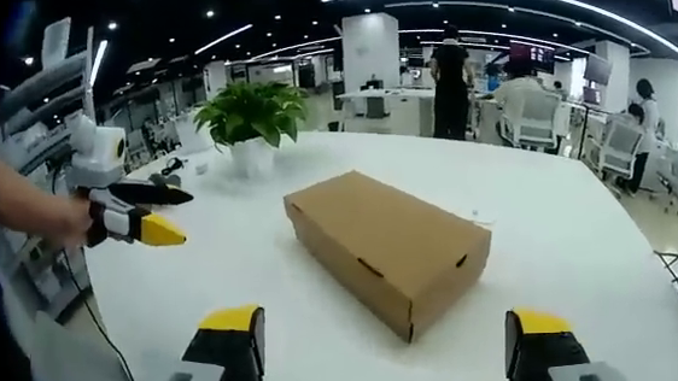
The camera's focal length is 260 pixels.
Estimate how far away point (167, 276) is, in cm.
33.8
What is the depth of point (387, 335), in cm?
27.4
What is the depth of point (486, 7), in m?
3.805
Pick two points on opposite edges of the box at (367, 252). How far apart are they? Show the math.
True span ≈ 16.0 cm
Edges: (341, 282), (417, 199)
Apparent span = sqrt((417 - 341)^2 + (282 - 199)^2) = 113 px
